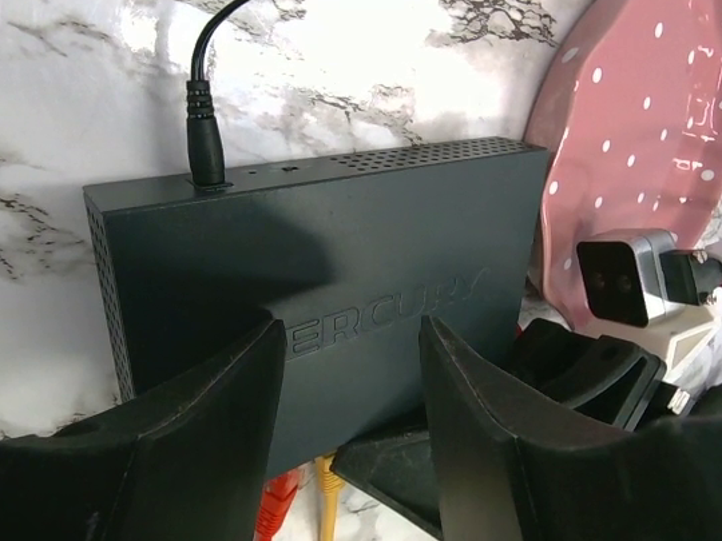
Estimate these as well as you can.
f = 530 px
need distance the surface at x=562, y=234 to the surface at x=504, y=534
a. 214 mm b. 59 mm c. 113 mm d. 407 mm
a
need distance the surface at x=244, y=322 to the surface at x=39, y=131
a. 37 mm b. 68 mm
b
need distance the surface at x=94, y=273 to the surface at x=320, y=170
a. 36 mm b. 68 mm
b
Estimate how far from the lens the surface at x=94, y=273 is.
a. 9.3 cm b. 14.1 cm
b
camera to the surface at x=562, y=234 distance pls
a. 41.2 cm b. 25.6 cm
b
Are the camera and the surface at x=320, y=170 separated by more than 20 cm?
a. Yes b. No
b
